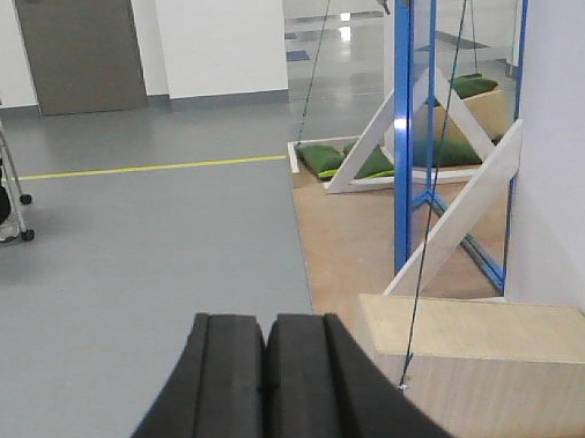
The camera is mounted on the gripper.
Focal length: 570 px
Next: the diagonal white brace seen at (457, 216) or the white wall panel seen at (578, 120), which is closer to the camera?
white wall panel
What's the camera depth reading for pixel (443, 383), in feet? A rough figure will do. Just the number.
4
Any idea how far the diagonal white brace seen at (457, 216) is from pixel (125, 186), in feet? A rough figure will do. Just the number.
7
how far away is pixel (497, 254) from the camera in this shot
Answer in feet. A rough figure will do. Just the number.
7
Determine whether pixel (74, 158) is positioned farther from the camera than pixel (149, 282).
Yep
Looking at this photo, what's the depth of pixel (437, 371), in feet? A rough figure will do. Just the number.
4
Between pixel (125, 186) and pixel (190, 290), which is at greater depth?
pixel (125, 186)
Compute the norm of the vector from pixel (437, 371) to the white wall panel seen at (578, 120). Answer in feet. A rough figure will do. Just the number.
2
